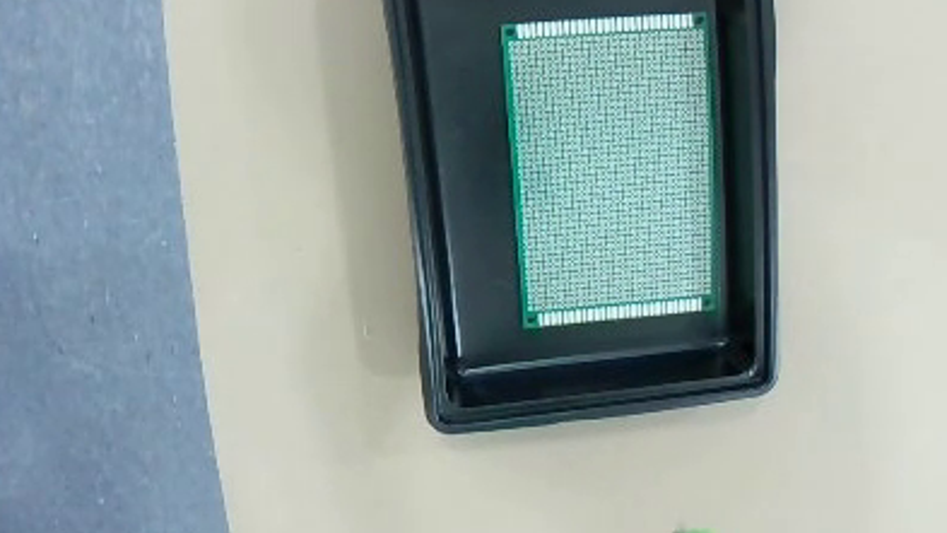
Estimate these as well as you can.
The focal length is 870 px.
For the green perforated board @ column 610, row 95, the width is 0.080 m.
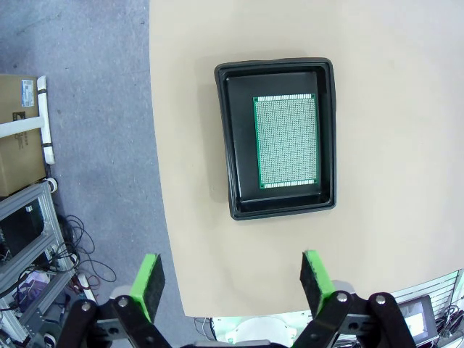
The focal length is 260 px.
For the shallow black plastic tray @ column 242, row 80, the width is 0.133 m.
